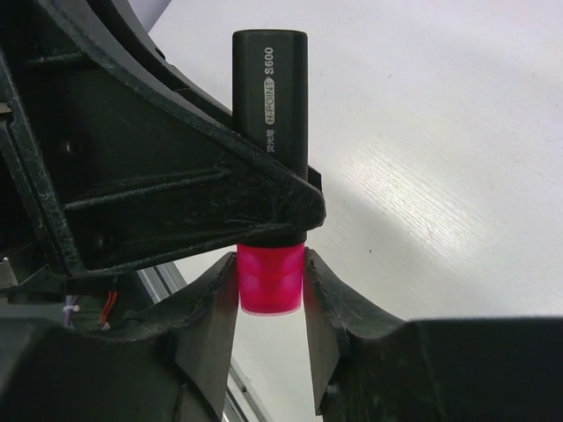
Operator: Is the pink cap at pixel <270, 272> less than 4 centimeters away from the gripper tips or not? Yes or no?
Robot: yes
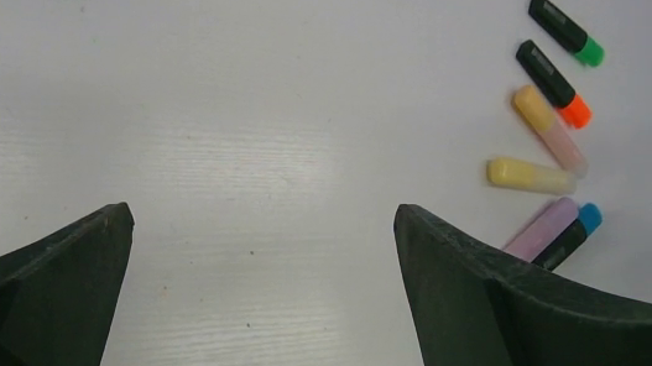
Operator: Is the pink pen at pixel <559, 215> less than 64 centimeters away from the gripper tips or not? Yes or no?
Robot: yes
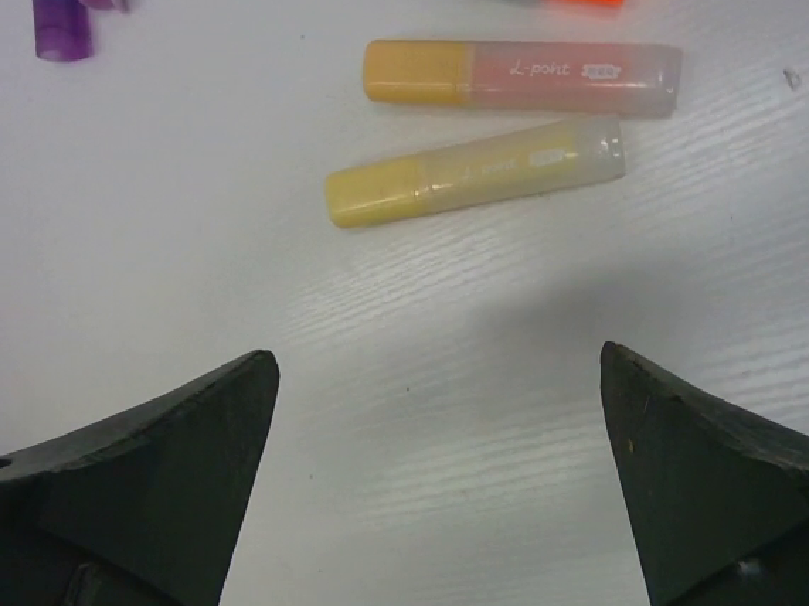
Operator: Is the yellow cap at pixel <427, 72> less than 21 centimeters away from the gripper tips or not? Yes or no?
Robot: yes
